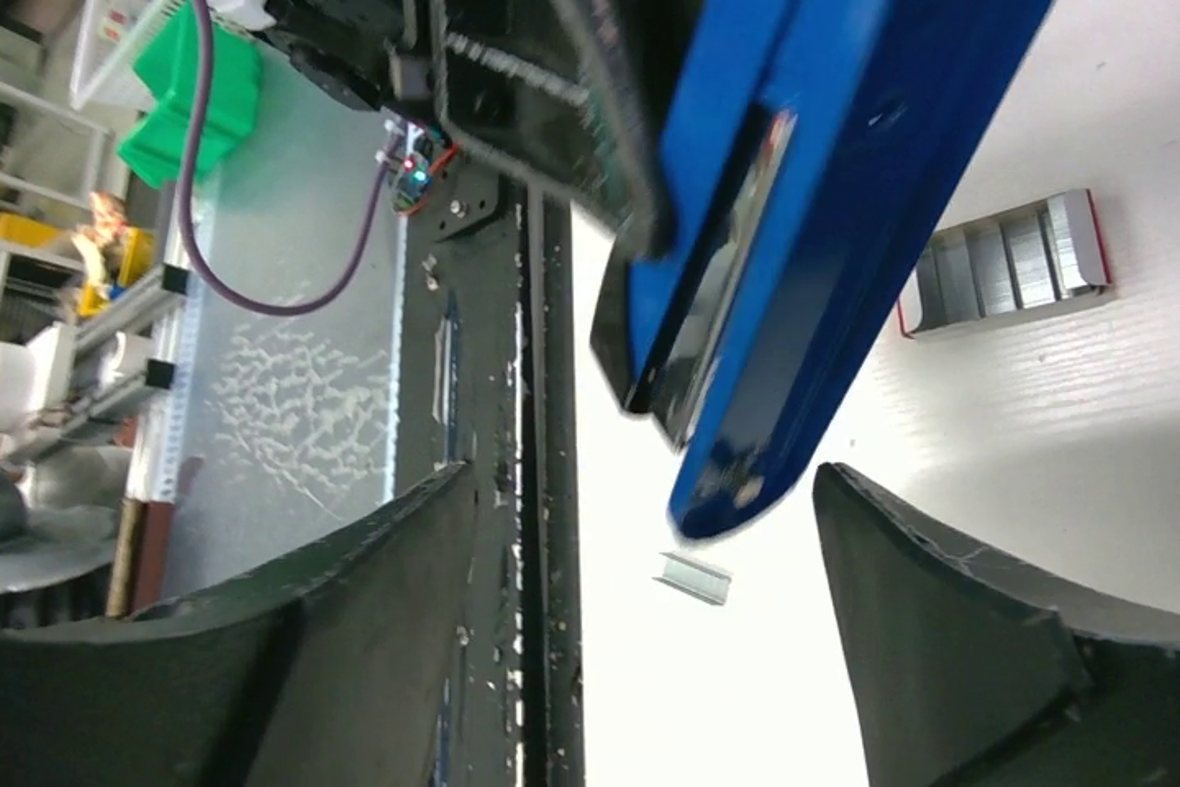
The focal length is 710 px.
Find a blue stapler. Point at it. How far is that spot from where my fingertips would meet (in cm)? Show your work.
Where the fingertips would meet: pixel (644, 475), depth ~ 15.0 cm
Blue stapler: pixel (836, 90), depth ~ 9.9 cm
Ahead = object depth - fingertip depth = 9.9 - 15.0 = -5.1 cm
Right of the fingertips ~ 2.8 cm
Down from the fingertips ~ -6.0 cm
Distance = sqrt(ahead**2 + right**2 + down**2) = sqrt((-5.1)**2 + 2.8**2 + (-6.0)**2) = 8.4 cm
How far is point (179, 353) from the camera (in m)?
0.730
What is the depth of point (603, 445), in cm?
37.3
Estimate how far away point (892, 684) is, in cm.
10.0
